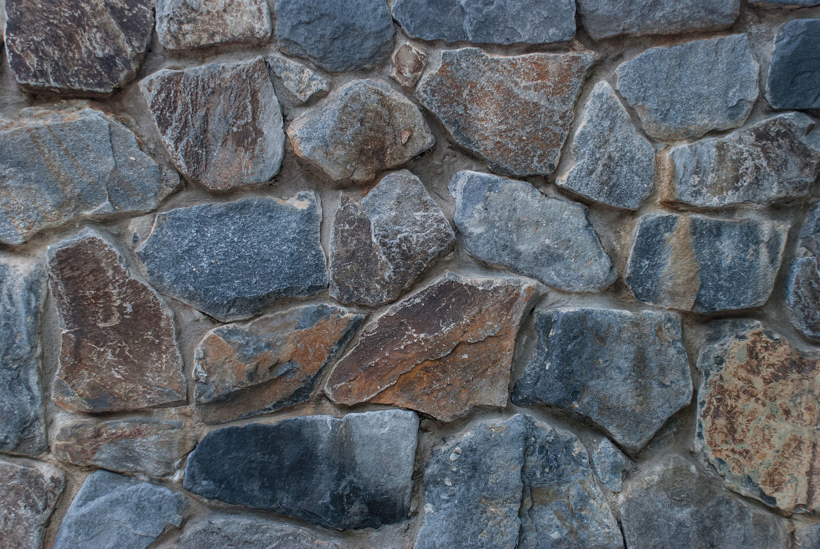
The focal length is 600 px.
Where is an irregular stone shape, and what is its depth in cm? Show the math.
Position in the image: (313, 467)
Edge pixels: (185, 469), (412, 467)
Span in pixels = sqrt((412 - 185)^2 + (469 - 467)^2) = 227 px
Physical span ≈ 35.0 cm
Depth = focal length * physical span / span in pixels = 600 * 35.0 / 227 = 92.5 cm
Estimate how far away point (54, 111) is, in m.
0.911
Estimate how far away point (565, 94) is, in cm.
92.9
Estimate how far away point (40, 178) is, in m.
0.899
